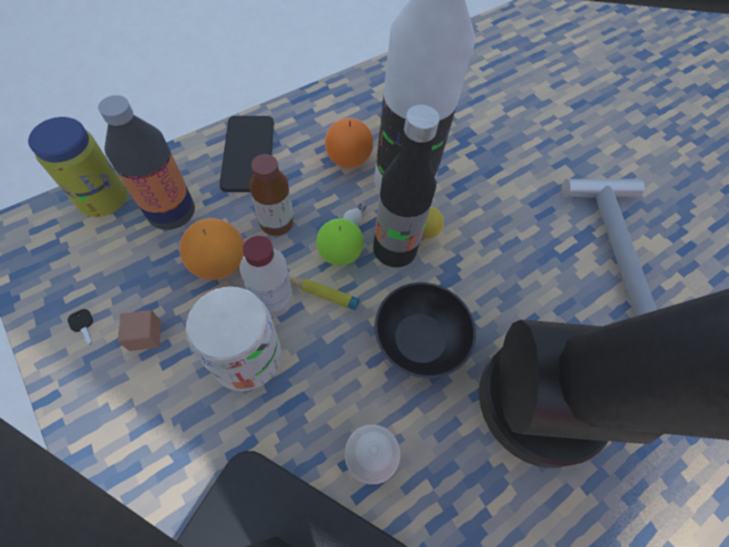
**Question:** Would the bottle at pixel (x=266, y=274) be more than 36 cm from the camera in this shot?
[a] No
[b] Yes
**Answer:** b

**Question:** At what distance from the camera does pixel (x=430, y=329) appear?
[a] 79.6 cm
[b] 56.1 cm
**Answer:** b

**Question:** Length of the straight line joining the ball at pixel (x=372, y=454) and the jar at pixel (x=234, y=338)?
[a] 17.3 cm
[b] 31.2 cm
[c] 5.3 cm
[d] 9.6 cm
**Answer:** a

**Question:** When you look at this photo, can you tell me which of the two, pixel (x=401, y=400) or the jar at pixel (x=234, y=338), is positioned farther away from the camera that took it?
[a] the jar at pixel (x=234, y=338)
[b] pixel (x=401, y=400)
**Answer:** b

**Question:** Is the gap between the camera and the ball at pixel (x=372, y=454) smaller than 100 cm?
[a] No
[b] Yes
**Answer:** b

